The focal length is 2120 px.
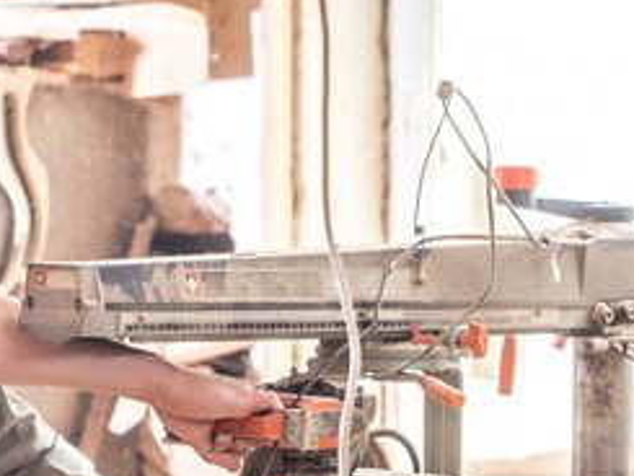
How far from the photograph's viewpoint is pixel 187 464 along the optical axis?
4098 millimetres

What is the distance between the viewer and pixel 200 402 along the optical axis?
90.0 inches

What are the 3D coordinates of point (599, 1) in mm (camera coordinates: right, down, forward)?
(502, -422, 3829)

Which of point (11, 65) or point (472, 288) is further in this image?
point (11, 65)

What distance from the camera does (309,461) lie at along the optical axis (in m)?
2.30

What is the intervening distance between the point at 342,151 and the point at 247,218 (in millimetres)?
223

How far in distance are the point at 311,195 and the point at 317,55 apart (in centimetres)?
26

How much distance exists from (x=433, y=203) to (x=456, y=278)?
1.53m

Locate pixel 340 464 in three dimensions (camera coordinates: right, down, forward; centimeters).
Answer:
(2, 23, 211)

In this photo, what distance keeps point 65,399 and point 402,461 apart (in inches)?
29.1

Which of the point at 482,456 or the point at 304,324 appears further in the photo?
the point at 482,456

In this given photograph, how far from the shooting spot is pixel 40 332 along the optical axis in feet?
7.55

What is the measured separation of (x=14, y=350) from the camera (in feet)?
7.64

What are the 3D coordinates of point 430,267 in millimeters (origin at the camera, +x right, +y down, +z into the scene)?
(132, 35, 2468)

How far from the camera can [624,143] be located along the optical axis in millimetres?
3795

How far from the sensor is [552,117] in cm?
389

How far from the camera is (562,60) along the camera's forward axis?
389 cm

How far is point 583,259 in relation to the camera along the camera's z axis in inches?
104

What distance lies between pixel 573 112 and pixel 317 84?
1.59ft

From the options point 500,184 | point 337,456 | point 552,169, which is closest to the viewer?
point 337,456

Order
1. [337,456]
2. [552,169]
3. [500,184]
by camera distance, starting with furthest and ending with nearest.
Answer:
1. [552,169]
2. [500,184]
3. [337,456]

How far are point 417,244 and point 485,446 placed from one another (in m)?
1.62

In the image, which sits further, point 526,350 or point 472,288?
point 526,350
